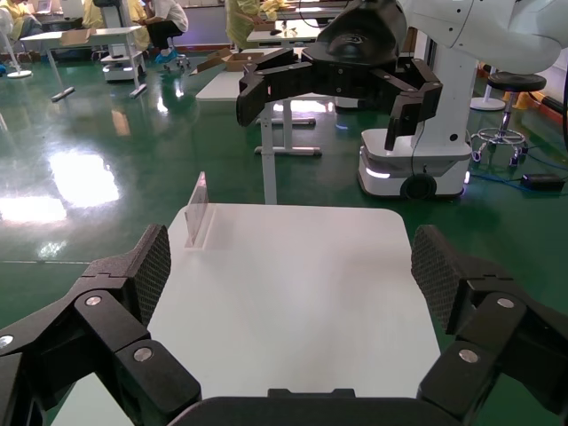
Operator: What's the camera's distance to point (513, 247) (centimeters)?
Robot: It's 193.6 cm away.
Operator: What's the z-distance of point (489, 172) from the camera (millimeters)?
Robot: 2605 mm from the camera.
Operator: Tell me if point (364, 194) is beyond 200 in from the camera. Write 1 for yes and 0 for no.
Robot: 0
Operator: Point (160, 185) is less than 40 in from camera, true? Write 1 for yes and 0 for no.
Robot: 0
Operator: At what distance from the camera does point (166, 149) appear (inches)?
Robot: 119.1 in or so.
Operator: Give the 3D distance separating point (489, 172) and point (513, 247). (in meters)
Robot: Best guess: 0.831 m.
